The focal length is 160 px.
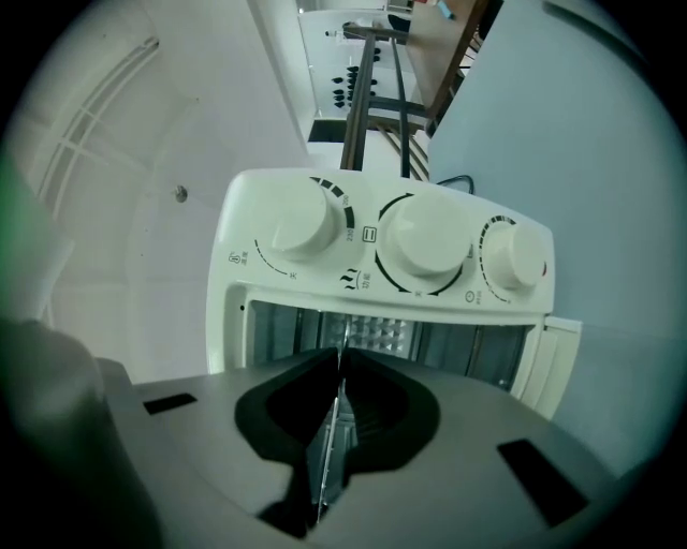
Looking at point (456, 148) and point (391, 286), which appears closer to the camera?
point (391, 286)

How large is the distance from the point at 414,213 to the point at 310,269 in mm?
67

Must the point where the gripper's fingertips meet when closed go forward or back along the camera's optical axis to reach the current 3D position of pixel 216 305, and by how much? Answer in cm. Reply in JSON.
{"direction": "back", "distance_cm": 2.6}

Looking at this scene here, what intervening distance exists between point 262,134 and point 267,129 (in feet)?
0.487

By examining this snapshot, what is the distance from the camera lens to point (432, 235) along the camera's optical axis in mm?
69

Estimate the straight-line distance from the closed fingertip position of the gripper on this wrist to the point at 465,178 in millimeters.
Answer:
340

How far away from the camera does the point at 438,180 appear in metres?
0.334

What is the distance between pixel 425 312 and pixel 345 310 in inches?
1.95

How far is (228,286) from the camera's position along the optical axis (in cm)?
9.6

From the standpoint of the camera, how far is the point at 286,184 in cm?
8.0

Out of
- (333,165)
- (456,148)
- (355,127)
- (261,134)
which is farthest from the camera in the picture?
(333,165)

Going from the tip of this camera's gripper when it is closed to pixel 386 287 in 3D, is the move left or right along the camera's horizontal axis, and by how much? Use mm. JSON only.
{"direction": "right", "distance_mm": 32}

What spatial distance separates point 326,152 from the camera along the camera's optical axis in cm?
299.3

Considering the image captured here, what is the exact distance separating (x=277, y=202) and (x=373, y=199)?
0.180ft

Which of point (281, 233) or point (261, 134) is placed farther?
point (261, 134)

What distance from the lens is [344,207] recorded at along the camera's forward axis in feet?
0.312

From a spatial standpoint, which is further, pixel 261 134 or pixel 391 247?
pixel 261 134

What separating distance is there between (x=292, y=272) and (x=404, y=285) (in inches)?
2.62

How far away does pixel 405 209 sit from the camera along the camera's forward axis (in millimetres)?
84

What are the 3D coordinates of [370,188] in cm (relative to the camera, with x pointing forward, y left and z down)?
(8.8, -1.5, -5.0)

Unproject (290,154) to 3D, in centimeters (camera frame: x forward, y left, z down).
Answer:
(273.9, 109.6, -235.4)

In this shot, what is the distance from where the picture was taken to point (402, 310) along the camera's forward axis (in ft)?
0.305

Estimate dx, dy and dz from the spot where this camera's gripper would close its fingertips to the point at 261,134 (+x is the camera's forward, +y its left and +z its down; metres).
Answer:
(1.956, 1.409, -2.387)

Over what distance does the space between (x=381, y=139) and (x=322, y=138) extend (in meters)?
1.765

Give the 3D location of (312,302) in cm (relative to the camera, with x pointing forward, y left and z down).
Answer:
(9.3, 1.9, 1.8)

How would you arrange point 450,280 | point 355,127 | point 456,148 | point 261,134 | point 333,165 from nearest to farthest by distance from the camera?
point 450,280
point 456,148
point 355,127
point 261,134
point 333,165

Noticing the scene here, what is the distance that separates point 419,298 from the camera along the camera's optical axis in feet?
0.306
